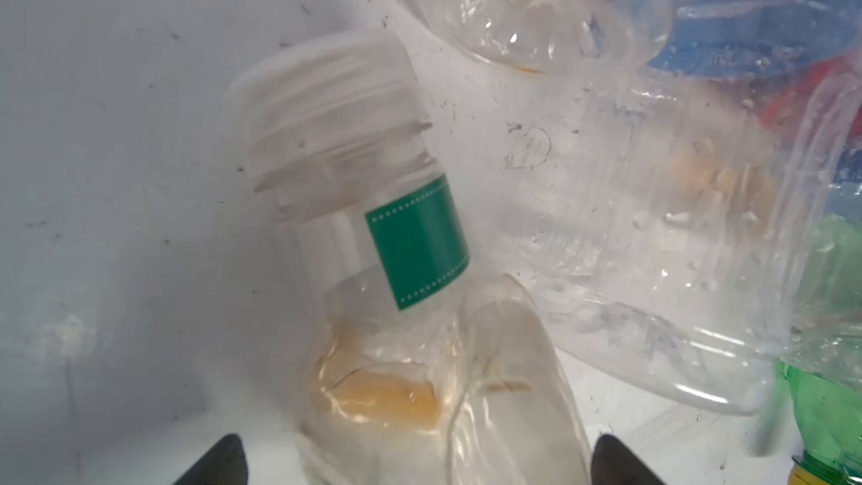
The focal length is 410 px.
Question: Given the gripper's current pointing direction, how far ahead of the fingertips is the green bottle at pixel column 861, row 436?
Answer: 6.6 centimeters.

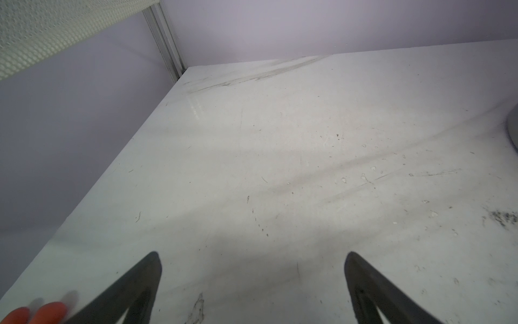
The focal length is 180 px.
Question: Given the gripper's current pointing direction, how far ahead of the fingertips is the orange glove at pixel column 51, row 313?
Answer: 1.3 centimeters.

